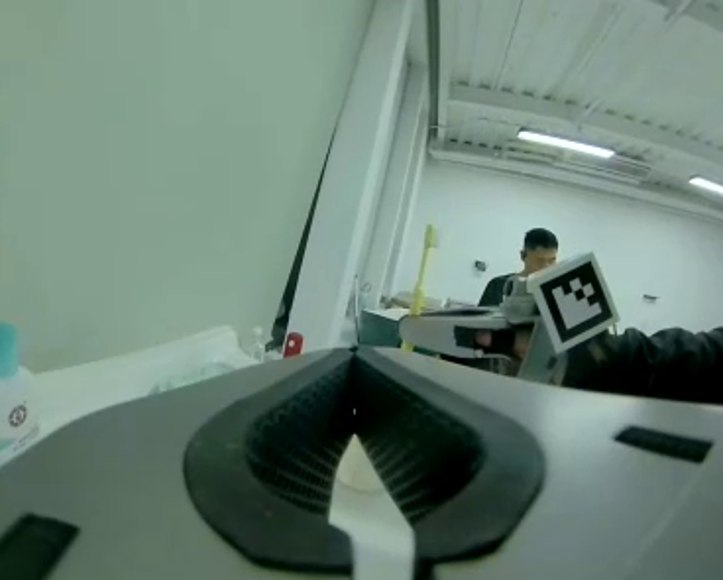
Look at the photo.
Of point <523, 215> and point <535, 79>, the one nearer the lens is point <535, 79>.
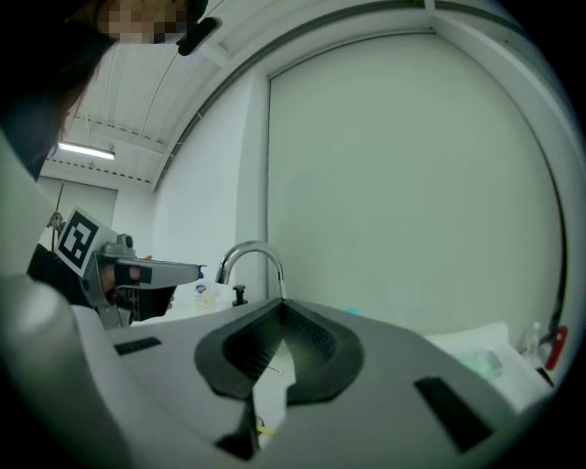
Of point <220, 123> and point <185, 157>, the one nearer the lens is point <220, 123>.
